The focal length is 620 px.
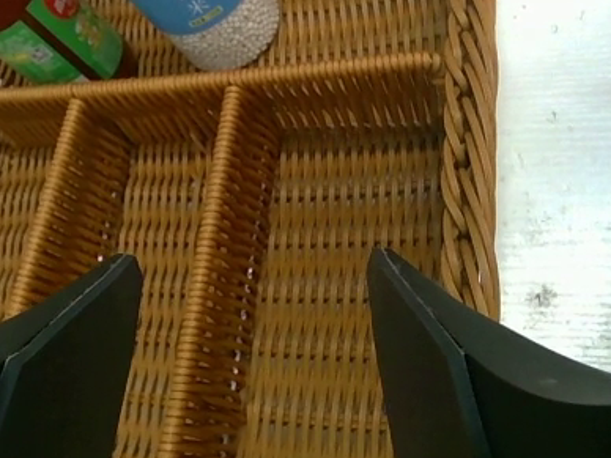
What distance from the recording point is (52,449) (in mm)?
92

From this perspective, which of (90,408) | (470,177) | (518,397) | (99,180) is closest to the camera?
(518,397)

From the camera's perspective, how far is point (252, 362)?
26.8 cm

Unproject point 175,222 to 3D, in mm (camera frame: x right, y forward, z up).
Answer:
(-64, 305, 3)

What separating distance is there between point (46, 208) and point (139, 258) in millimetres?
54

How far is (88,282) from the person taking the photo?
0.118 metres

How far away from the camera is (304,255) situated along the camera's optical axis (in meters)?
0.278

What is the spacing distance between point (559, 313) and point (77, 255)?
209mm

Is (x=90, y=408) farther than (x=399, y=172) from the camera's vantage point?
No

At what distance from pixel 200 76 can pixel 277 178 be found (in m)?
0.062

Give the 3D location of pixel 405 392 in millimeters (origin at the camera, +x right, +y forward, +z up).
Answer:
(18, 114, -29)

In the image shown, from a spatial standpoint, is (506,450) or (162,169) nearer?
(506,450)

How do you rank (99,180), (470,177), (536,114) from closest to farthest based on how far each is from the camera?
(470,177) < (536,114) < (99,180)

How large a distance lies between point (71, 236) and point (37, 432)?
0.210m

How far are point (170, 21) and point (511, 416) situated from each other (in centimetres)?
25.5

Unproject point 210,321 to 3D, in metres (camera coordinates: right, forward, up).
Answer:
(-0.036, 0.237, -0.035)

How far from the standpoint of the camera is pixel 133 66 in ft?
1.122

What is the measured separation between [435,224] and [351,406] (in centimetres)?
8.1

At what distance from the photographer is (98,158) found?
299 millimetres

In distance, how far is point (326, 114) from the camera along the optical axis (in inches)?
10.87

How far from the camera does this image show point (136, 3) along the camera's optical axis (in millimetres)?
270

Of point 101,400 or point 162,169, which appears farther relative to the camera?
point 162,169

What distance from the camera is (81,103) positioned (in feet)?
0.930
